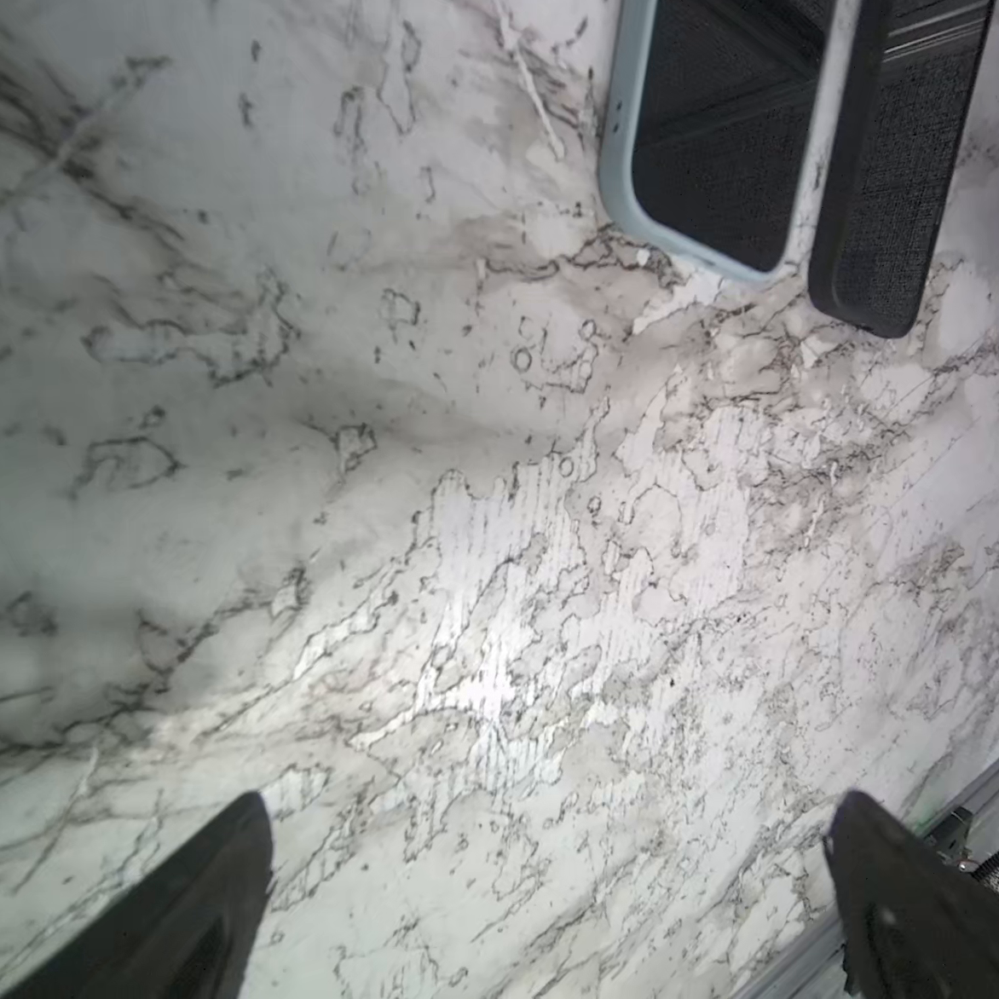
Which side edge of the image, left or right, would the phone seen at (719, 42) reach first if pushed sideways along the shortest route out?
Options: right | left

right

Using the usual image convention with the origin at the top-left corner, which has a greater row index: the phone seen at (719, 42) or the marble seen at (242, 460)?
Options: the phone | the marble

the marble

Measuring the marble seen at (242, 460)'s sideways offset from the gripper along the camera's right-to-left axis, is it negative or positive?
Options: positive | negative

positive

If things can only be pushed leftward in the camera's view, which of the phone seen at (719, 42) or the marble seen at (242, 460) should be pushed to widen the gap between them?
Options: the phone | the marble

the marble

